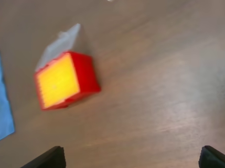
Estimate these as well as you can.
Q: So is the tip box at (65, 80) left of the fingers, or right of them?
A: left
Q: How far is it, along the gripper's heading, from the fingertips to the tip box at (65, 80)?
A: 9 inches
